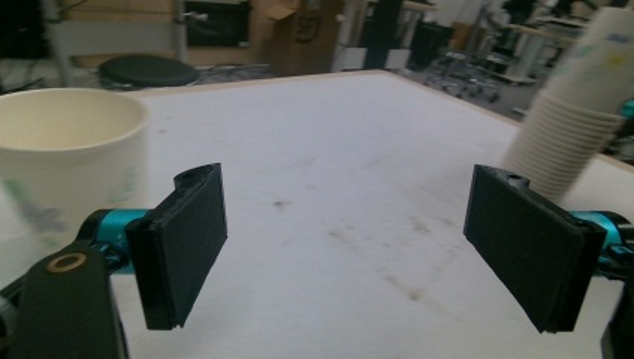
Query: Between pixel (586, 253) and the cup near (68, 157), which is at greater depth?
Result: cup near (68, 157)
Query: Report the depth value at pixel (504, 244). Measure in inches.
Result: 3.4
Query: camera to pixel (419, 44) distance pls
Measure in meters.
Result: 3.474
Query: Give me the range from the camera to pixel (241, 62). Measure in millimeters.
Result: 2673
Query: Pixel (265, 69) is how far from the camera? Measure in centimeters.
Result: 269.7
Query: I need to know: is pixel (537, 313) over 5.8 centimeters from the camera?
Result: yes
